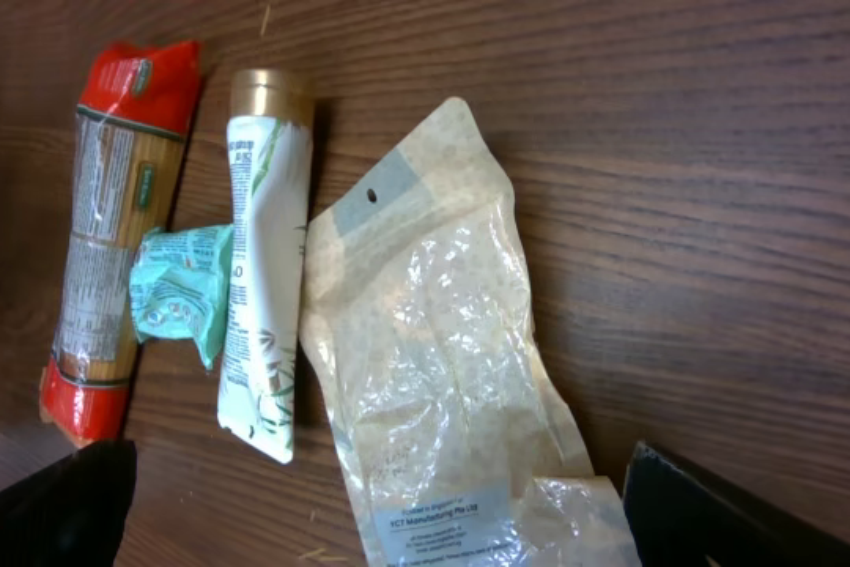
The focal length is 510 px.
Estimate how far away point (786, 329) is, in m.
0.20
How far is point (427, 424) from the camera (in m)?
0.23
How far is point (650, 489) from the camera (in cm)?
8.7
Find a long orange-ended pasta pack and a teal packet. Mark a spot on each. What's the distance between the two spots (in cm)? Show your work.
Long orange-ended pasta pack: at (137, 100), depth ≈ 33.3 cm
Teal packet: at (180, 274), depth ≈ 31.9 cm
Gap in the image plane ≈ 12.0 cm
Depth gap = 33.3 - 31.9 = 1.4 cm
Straight-line distance = sqrt(gap in the image plane^2 + depth gap^2) = sqrt(12.0^2 + 1.4^2) = 12.1 cm
